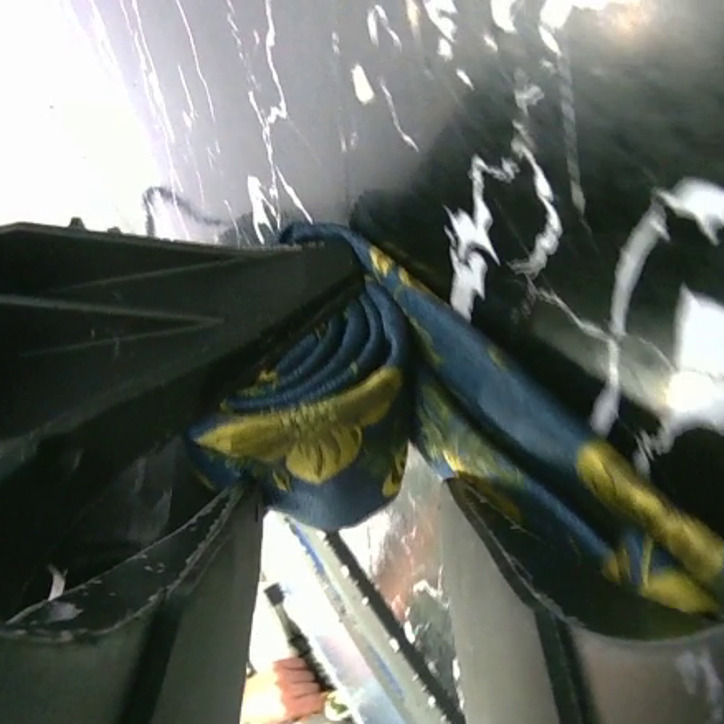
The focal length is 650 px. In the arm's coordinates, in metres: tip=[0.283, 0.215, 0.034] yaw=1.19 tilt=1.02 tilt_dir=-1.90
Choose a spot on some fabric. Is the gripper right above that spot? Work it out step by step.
Fabric: pixel (397, 372)
Spot straight below the gripper: (393, 464)
Gap right in the image ~ -0.003 m
Gap up in the image ~ 0.030 m
Image right, in the arm's axes = (cos(yaw), sin(yaw)) = (cos(1.19), sin(1.19)) = (0.372, 0.928)
Image up, in the arm's axes = (-sin(yaw), cos(yaw)) = (-0.928, 0.372)
Move = gap right * image right + gap up * image up = -0.003 * (0.372, 0.928) + 0.030 * (-0.928, 0.372) = (-0.029, 0.008) m
Goal = tip + move = (0.283, 0.215) + (-0.029, 0.008) = (0.254, 0.223) m
Distance to move = sqrt((-0.029)**2 + 0.008**2) = 0.030 m
Lined up (within 0.02 m)? 0.030 >= 0.02, so no
